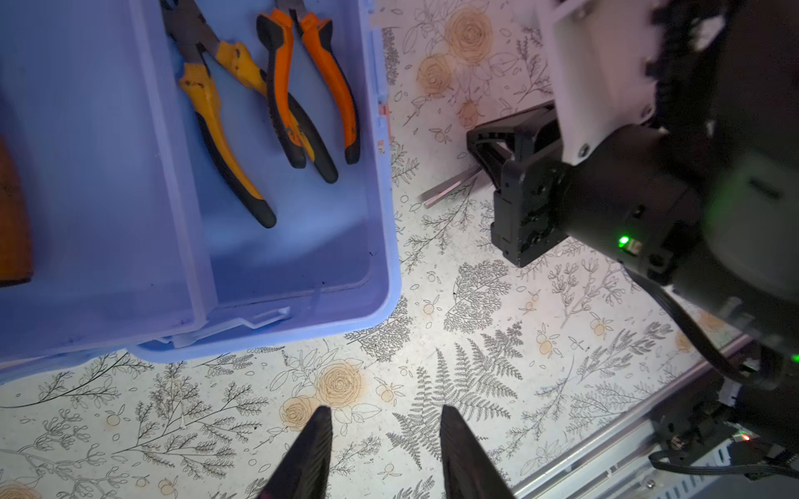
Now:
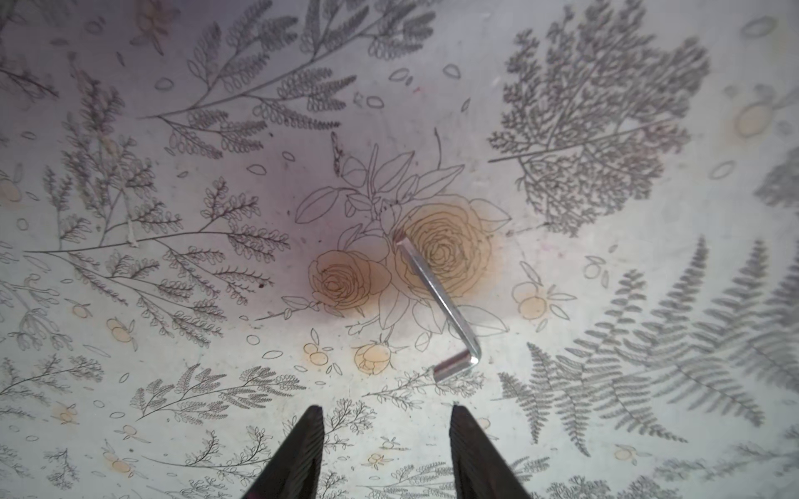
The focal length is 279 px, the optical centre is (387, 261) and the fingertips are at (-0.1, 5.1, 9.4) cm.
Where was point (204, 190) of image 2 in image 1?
[224, 389]
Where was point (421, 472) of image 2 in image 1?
out of view
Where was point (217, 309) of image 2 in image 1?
[230, 450]
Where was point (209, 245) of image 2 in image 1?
[226, 415]
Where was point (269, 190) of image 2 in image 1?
[256, 380]
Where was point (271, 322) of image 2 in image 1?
[262, 447]
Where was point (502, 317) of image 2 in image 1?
[376, 404]
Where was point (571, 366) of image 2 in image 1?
[416, 418]
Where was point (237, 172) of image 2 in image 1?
[241, 377]
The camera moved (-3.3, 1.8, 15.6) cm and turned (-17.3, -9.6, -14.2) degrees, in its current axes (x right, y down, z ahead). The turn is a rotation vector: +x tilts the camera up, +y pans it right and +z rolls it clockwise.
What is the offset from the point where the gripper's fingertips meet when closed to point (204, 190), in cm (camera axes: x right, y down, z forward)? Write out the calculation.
Same point in image 1: (224, 389)
Lens distortion: small
Corrected for the turn = (224, 389) rotated by (17.3, 9.6, 14.2) degrees = (277, 260)
Shift in x = 277 - 204 = 73 px
Pixels from centre = 277 - 387 = -110 px
Depth = (focal length * move right - pixels from centre * move ahead) / shift = (279 * (-3.3) - (-110) * 15.6) / 73 = (-920.7 - (-1716)) / 73 = 795.3 / 73 = 10.9 cm
Right of the camera: about -7.1 cm
Down from the camera: about -2.6 cm
Offset = (right, down, depth) - fingertips = (-7.1, -2.6, 10.9) - (-0.1, 5.1, 9.4) = (-7.0, -7.7, 1.5) cm
Between the fingers? no
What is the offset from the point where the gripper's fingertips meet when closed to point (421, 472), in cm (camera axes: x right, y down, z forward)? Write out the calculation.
Same point in image 1: out of view, so can't triangulate
Estimated depth: about 16.1 cm
Right of the camera: about 2.0 cm
Down from the camera: about 11.4 cm
Offset = (right, down, depth) - fingertips = (2.0, 11.4, 16.1) - (-0.1, 5.1, 9.4) = (2.1, 6.3, 6.7) cm
Between the fingers? no
